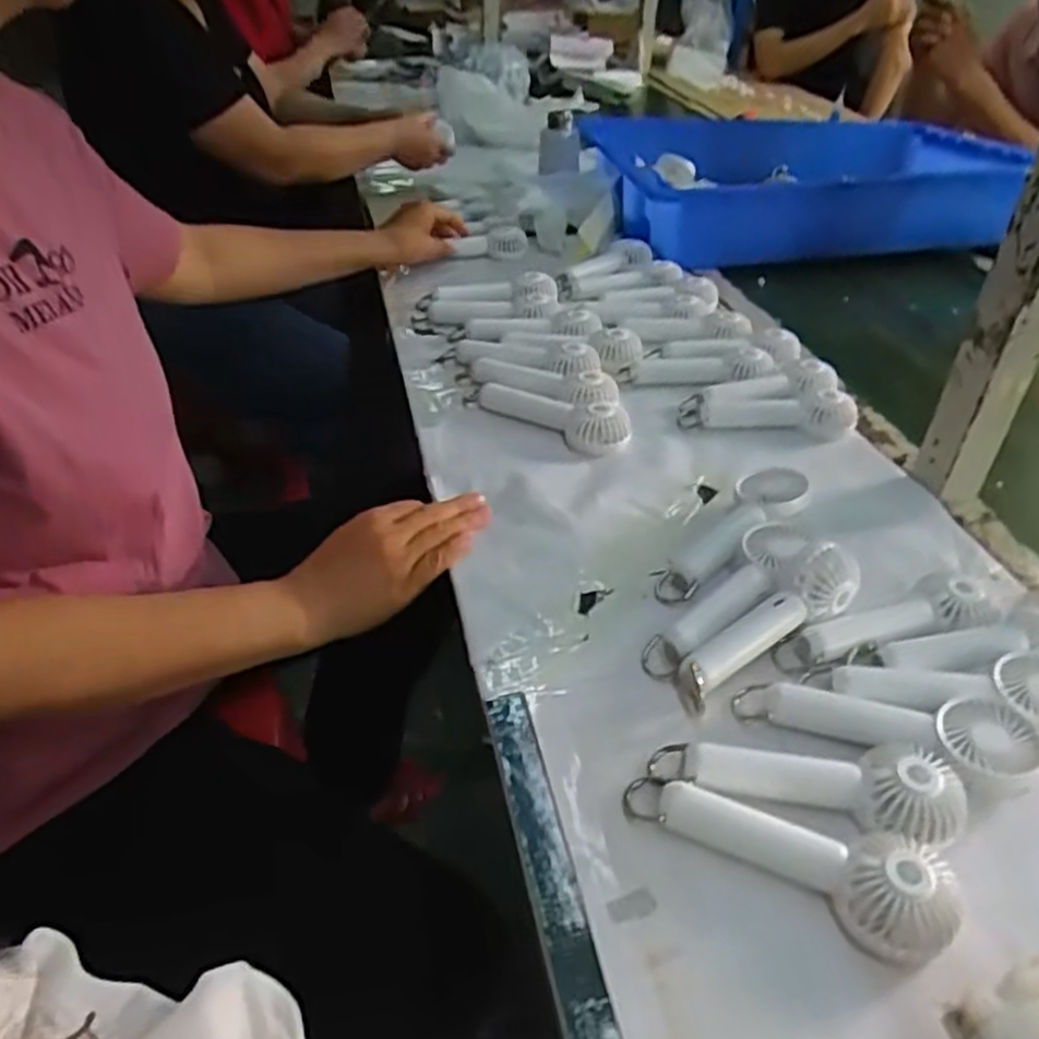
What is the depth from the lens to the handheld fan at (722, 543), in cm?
60.9
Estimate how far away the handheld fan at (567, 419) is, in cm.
74.3
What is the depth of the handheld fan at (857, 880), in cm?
41.1
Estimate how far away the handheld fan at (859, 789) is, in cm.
43.9
